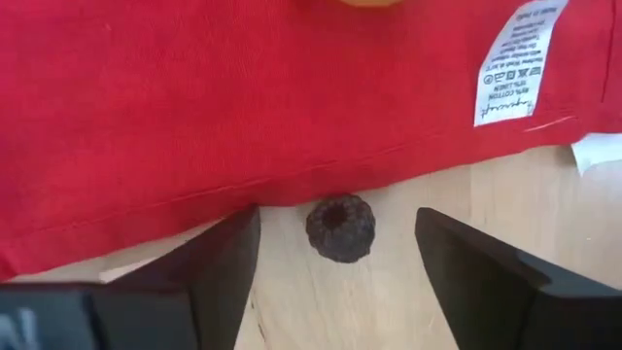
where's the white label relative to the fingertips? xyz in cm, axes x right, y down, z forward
(6.0, -5.8, -0.2)
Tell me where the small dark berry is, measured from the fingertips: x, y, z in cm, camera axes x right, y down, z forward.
(-0.1, -0.2, -0.9)
